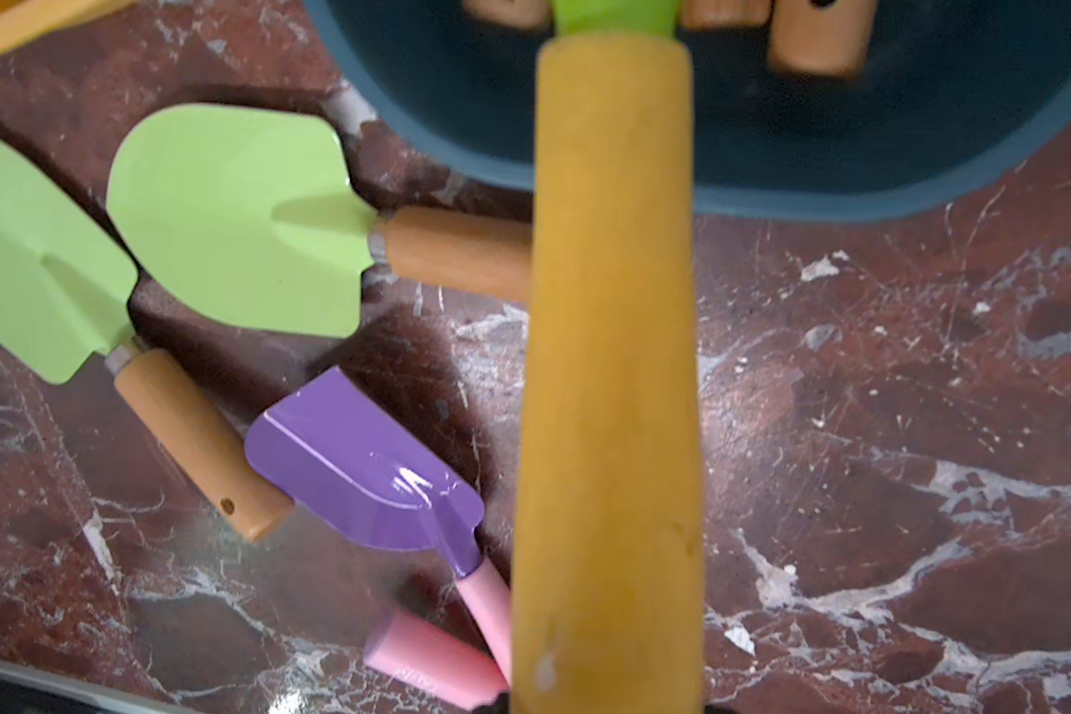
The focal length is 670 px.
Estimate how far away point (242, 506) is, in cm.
25.6
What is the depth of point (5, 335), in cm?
26.9
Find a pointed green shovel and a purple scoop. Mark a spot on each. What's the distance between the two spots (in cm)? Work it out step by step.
Pointed green shovel: pixel (4, 243), depth ≈ 26.0 cm
Purple scoop: pixel (327, 445), depth ≈ 26.2 cm
Gap in the image plane ≈ 14.6 cm
Depth gap = 26.2 - 26.0 = 0.2 cm
Straight-line distance = sqrt(gap in the image plane^2 + depth gap^2) = sqrt(14.6^2 + 0.2^2) = 14.6 cm
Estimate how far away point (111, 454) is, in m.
0.308
